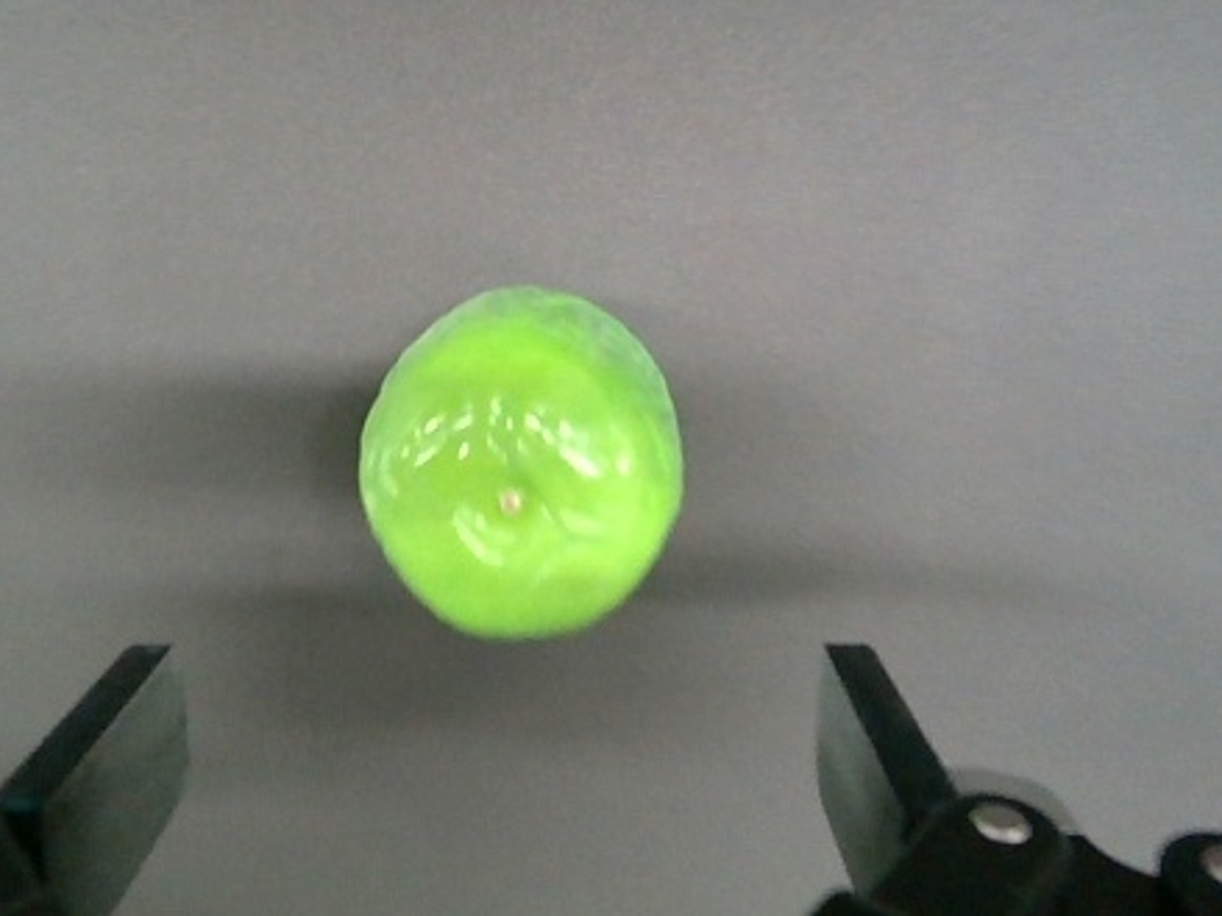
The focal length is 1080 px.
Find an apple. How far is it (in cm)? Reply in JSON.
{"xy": [521, 458], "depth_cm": 20.5}
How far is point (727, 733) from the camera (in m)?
0.282
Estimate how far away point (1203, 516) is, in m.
0.270
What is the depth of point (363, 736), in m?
0.287
